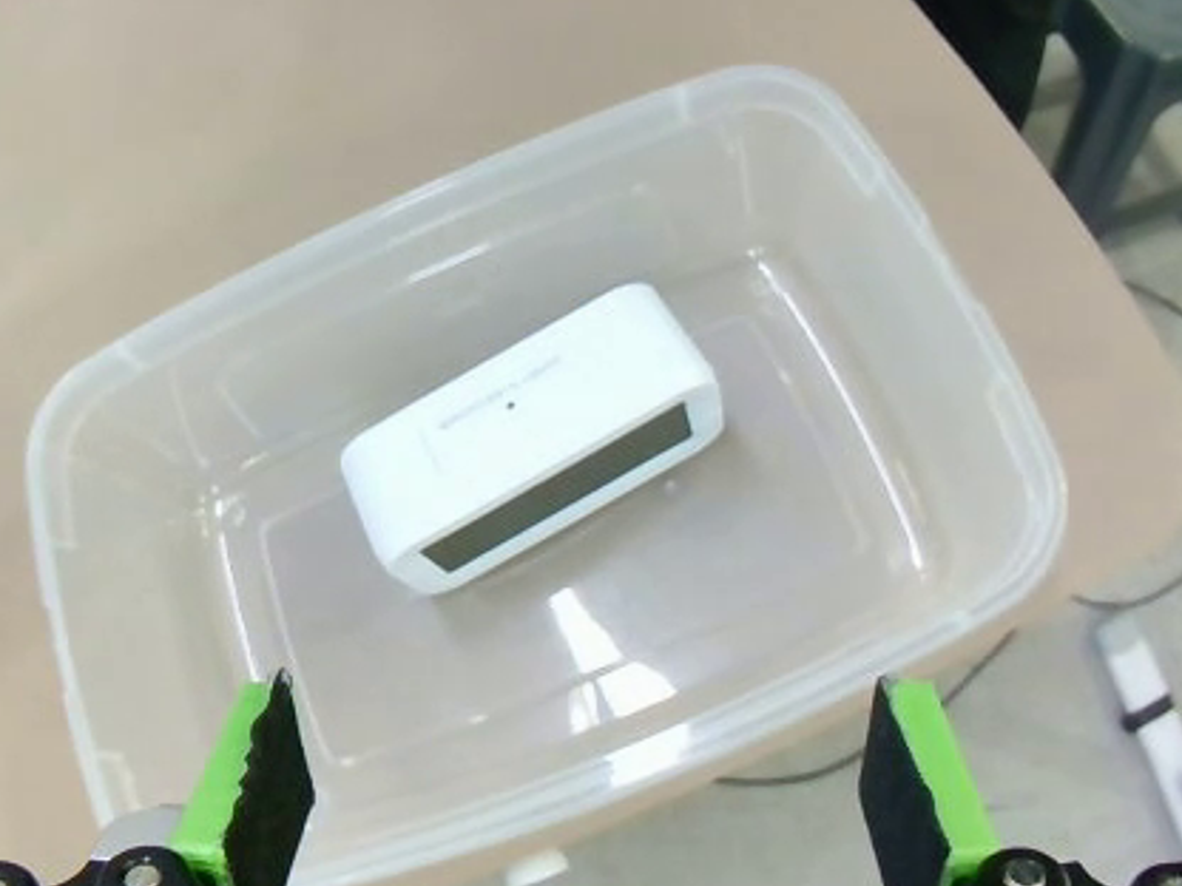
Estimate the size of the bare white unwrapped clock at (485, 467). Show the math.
Real span ≈ 13.3 cm
Edges: (367, 535), (698, 346)
Span in the image = √((698 − 367)² + (535 − 346)²) = 381 px
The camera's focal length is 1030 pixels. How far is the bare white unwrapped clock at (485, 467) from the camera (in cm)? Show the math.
Depth = focal length × real span / span in the image = 1030 × 13.3 / 381 = 36.0 cm
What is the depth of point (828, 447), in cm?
40.1
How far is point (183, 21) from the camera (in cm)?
56.9
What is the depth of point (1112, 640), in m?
1.126
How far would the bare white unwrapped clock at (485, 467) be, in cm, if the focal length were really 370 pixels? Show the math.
Depth = focal length × real span / span in the image = 370 × 13.3 / 381 = 12.9 cm
